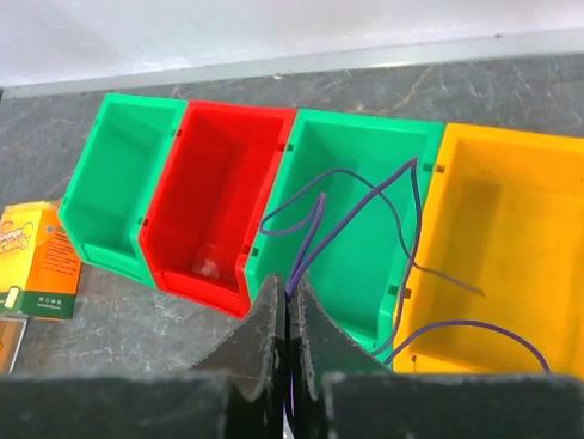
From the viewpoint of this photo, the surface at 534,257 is 34.8 cm away.
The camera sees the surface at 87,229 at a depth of 50.2 cm.
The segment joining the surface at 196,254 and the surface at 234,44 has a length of 24.2 cm.
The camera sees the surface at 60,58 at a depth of 64.8 cm.
